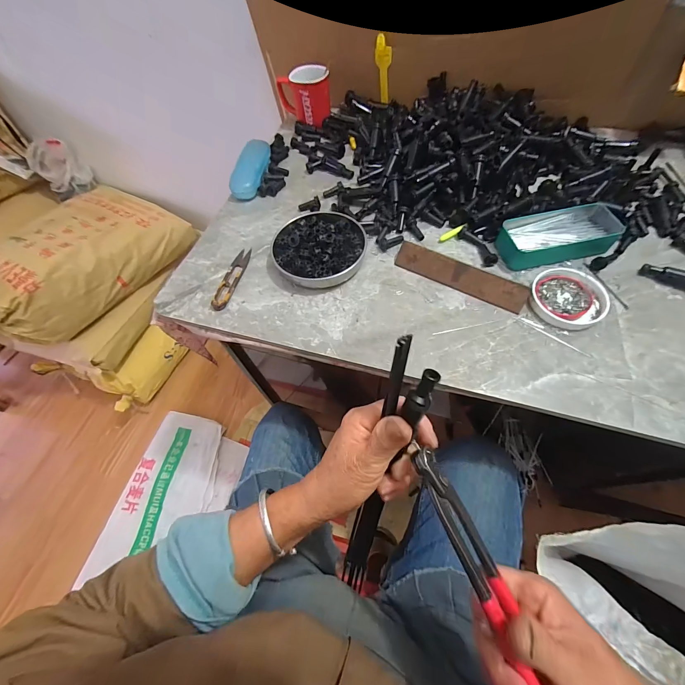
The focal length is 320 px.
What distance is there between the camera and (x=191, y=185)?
1.626 m

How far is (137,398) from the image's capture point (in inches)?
45.96

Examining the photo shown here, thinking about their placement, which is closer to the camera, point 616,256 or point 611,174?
point 616,256

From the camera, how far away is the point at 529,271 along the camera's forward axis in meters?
0.455

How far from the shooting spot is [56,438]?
1.271 metres

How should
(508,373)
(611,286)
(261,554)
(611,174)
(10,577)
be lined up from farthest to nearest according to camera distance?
1. (10,577)
2. (611,174)
3. (611,286)
4. (508,373)
5. (261,554)

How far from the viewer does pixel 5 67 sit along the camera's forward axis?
1.030m

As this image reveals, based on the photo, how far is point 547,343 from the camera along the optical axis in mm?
395

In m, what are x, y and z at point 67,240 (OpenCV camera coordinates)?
(-0.837, -0.311, 0.967)

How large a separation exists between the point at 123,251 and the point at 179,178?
2.541 ft

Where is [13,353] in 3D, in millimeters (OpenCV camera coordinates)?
(-1529, 51, 1475)

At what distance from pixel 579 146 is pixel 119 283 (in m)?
1.247

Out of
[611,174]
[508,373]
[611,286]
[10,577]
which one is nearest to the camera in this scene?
[508,373]

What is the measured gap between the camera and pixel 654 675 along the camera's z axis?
371mm

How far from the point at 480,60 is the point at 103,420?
162.4 cm

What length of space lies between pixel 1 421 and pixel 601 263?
1.988 meters

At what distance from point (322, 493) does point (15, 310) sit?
1049 mm

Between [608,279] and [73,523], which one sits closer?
[608,279]

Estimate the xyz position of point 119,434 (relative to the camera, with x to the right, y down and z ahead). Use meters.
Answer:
(-0.851, 0.352, 1.210)

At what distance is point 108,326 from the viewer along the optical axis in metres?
1.061

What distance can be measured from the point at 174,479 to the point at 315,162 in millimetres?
1074

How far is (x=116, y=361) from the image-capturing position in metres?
1.095
